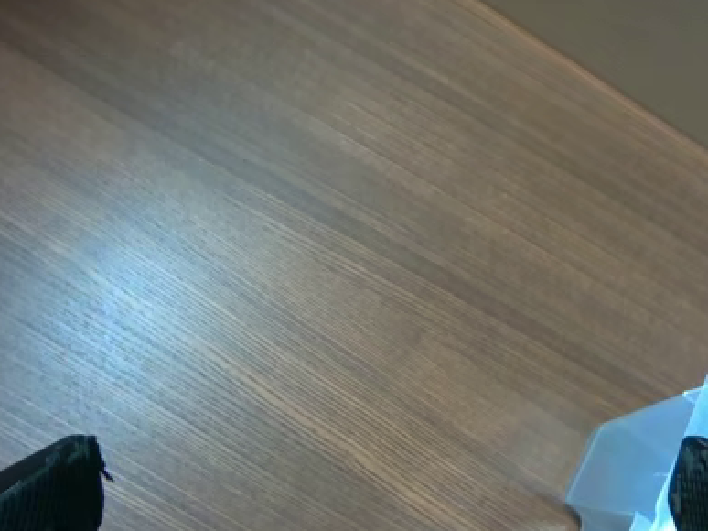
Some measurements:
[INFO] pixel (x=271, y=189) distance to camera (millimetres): 416
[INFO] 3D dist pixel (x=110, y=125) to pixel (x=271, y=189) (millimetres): 118
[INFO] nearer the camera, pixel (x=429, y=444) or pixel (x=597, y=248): pixel (x=429, y=444)
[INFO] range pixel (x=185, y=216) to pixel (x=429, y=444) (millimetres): 216
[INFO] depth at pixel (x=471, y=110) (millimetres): 462
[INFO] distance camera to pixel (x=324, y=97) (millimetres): 448
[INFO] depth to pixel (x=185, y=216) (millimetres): 401
